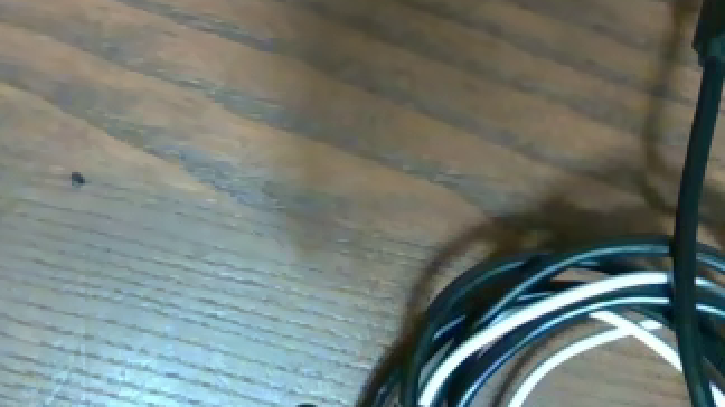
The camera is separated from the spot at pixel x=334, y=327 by 18.1 centimeters.
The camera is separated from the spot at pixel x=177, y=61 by 17.5 centimeters.
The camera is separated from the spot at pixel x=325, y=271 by 18.0 centimeters.
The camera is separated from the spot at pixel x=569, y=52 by 17.8 centimeters.
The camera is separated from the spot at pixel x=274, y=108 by 17.7 centimeters.
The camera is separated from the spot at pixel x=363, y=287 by 18.1 centimeters.
